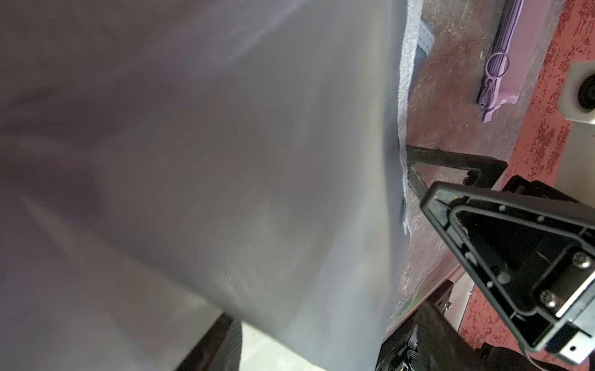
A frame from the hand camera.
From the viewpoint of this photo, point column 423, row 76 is 18.3cm away.
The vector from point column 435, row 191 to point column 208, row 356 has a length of 10.5cm.
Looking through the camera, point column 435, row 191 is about 12.6cm away.
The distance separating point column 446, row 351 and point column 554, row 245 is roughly 9.0cm.
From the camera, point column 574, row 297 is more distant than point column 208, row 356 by 3.4cm.
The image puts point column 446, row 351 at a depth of 7.1cm.
